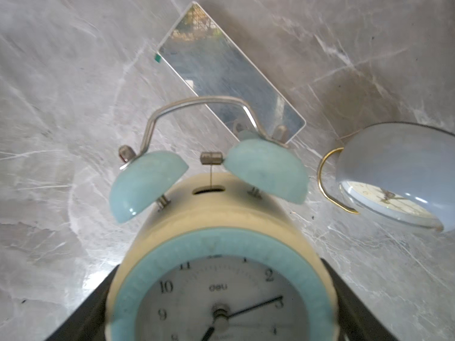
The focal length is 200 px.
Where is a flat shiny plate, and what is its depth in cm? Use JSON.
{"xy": [229, 70], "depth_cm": 20.7}
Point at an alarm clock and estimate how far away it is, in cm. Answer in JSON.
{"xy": [214, 254], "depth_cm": 6.7}
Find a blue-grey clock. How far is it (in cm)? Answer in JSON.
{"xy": [409, 173], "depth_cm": 13.8}
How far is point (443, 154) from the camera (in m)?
0.132
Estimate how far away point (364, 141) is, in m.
0.175
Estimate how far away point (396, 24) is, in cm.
22.7
